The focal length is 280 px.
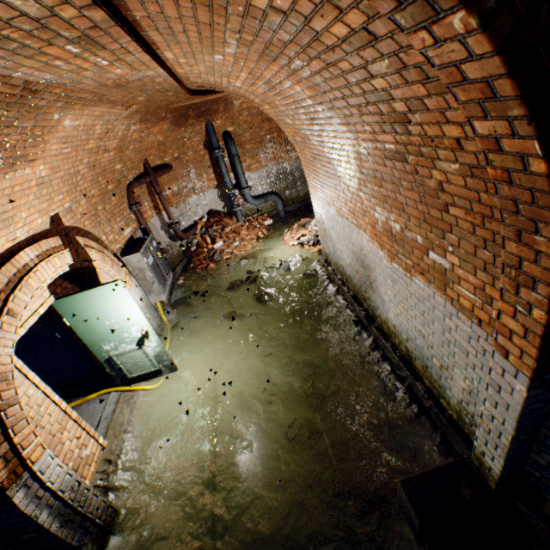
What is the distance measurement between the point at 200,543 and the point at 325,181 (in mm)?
5340

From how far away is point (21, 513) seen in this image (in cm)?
249

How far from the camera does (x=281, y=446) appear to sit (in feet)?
13.3

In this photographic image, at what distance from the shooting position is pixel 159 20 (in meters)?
1.76

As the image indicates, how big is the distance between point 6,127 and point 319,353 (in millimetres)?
5049

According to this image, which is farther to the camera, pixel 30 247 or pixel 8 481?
pixel 30 247

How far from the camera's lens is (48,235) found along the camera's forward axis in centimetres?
401

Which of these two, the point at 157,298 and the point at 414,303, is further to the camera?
the point at 157,298

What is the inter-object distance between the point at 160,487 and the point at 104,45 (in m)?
4.87

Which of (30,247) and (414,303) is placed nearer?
(414,303)

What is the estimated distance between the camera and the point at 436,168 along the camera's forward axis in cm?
184

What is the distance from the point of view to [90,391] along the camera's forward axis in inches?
212

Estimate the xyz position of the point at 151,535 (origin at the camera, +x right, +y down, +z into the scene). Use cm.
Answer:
(-151, 319, 336)

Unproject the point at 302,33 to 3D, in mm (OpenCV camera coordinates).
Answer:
(144, -1291, 1468)

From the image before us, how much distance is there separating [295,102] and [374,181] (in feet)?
4.25

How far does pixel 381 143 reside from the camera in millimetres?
2275

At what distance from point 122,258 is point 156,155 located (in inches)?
138

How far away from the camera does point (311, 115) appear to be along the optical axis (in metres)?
3.17

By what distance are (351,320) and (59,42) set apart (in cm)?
504

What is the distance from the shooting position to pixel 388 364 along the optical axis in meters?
4.20

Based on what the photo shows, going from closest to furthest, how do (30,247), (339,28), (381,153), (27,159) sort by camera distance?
(339,28), (381,153), (27,159), (30,247)

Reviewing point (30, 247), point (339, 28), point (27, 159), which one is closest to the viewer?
point (339, 28)

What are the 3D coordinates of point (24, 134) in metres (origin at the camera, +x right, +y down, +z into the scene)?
(-2.55, -1.43, 2.80)
